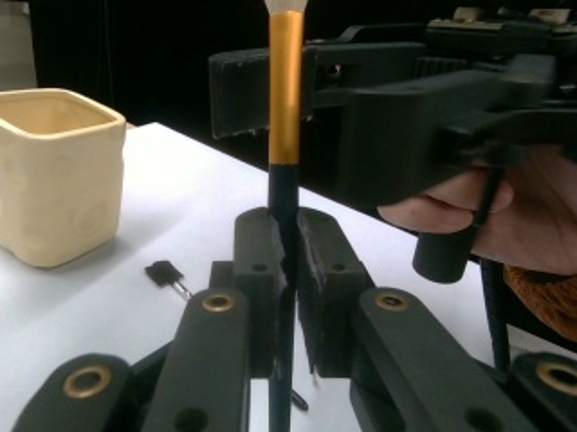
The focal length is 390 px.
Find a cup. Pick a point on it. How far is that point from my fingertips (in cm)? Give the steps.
Where the fingertips would meet: pixel (279, 242), depth ≈ 11.4 cm
Cup: pixel (47, 171), depth ≈ 24.7 cm
Ahead = object depth − fingertip depth = 24.7 − 11.4 = 13.3 cm
Right of the fingertips ≈ -13.5 cm
Down from the fingertips ≈ -3.6 cm
Straight-line distance = √(ahead² + right² + down²) = √(13.3² + (-13.5)² + (-3.6)²) = 19.3 cm
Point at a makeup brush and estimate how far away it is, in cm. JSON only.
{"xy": [285, 98], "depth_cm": 8.6}
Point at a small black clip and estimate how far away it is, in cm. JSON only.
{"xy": [164, 272], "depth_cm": 32.0}
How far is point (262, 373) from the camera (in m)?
0.074
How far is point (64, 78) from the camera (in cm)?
123.8
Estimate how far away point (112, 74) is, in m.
1.340
